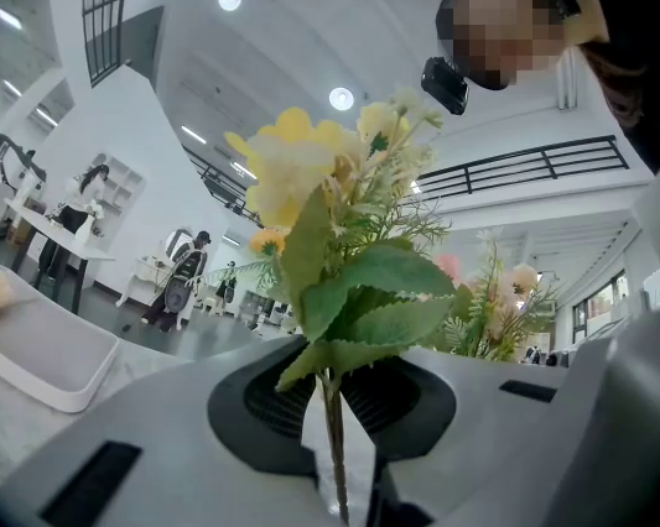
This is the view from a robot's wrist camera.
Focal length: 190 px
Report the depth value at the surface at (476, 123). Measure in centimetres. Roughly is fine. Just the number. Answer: 265
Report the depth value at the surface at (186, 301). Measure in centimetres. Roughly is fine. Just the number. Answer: 256
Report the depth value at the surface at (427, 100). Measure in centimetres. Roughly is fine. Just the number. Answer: 287
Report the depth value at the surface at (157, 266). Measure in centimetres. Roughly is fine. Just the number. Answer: 219
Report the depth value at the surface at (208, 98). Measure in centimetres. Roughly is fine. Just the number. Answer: 378
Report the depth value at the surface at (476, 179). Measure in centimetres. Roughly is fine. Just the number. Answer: 221
